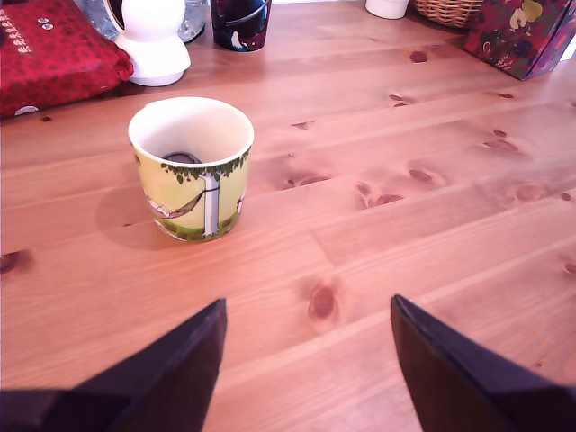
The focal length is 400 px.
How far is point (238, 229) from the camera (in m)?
0.329
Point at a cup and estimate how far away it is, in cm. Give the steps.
Position in the image: (191, 141)
Opposite edges: (190, 97), (190, 240)
Apparent size = 240 - 97 = 143 px
Physical size ≈ 10.8 cm
Distance from the camera = focal length * physical size / apparent size = 400 * 10.8 / 143 = 30.2 cm
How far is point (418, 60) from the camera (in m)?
0.603
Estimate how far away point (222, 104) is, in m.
0.306
